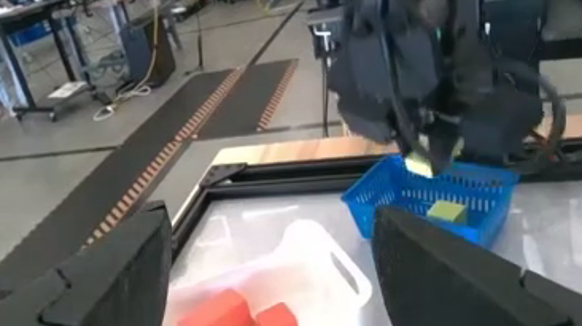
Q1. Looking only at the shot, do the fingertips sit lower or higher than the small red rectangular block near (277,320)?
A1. higher

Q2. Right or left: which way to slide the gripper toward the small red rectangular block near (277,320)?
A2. right

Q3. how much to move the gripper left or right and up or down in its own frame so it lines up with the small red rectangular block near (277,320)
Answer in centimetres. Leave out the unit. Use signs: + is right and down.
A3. 3.4, 25.9

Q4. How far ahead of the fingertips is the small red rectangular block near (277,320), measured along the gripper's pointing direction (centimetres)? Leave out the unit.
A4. 28.1

